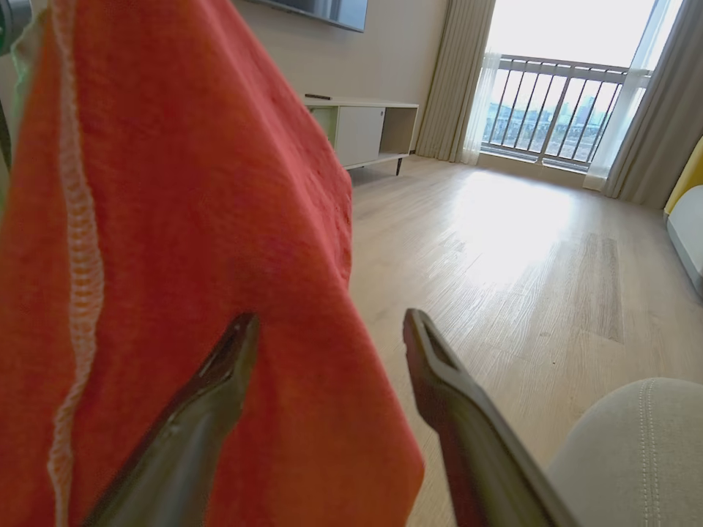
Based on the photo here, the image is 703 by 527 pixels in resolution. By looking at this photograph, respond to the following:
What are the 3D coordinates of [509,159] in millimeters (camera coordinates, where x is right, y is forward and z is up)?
(1391, 3308, 923)

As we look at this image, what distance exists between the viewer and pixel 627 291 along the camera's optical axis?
1460 millimetres

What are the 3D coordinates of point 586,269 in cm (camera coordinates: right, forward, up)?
(99.5, 160.6, -2.7)

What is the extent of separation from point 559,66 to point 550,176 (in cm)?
86.9

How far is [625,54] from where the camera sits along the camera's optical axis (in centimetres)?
275.7

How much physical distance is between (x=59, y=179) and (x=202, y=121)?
38 millimetres

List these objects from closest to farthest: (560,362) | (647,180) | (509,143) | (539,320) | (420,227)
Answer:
(560,362)
(539,320)
(420,227)
(647,180)
(509,143)

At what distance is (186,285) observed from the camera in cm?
10.6

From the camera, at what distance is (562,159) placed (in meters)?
3.192

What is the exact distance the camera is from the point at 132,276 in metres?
0.099

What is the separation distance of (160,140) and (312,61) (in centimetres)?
224.1

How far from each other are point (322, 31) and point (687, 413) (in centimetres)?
224.9

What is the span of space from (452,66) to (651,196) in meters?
1.853

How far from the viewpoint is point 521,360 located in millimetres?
1001

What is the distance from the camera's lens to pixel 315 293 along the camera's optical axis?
0.351ft

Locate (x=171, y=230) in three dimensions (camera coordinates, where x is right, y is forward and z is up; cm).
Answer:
(-5.2, 10.2, 1.0)

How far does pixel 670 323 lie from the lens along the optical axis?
1.289 meters

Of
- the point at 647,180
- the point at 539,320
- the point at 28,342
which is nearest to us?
the point at 28,342

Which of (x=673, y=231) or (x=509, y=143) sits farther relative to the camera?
(x=509, y=143)

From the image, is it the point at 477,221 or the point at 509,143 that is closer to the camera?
the point at 477,221

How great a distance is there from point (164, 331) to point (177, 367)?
0.012m

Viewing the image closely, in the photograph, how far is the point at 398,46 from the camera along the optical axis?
8.871 ft

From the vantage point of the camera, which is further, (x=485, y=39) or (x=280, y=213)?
(x=485, y=39)
